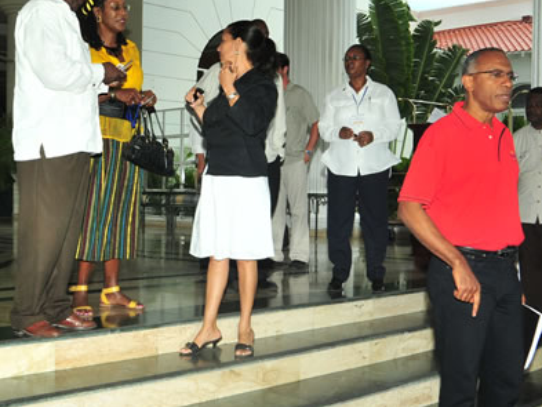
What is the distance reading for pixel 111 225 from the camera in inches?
168

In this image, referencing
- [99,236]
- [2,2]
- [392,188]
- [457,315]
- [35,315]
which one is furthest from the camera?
[2,2]

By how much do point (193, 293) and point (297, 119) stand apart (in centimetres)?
191

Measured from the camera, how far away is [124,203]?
434 cm

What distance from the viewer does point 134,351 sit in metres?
3.77

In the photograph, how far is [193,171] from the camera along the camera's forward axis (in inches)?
505

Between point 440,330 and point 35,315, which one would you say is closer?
point 440,330

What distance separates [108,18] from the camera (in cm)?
402

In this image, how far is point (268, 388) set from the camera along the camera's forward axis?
3.88 metres

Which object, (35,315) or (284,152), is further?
(284,152)

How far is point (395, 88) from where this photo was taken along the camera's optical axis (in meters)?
14.5

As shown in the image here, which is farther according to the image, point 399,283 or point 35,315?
point 399,283

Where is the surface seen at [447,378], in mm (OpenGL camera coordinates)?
(667, -668, -2998)

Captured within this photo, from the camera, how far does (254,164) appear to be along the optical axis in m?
3.77

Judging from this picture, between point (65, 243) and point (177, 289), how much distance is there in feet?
5.60

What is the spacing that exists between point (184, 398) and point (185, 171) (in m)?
9.51

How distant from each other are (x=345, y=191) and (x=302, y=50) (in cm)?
498

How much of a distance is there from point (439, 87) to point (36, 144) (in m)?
12.6

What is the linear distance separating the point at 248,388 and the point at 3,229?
27.5 feet

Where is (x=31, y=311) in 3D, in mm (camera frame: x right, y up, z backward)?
(-1134, -509, -3546)

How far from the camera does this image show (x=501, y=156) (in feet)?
9.93

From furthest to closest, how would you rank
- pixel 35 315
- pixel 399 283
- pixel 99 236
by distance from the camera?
pixel 399 283 → pixel 99 236 → pixel 35 315

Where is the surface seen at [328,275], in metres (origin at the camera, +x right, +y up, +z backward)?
(0.47, -0.59, -6.35)
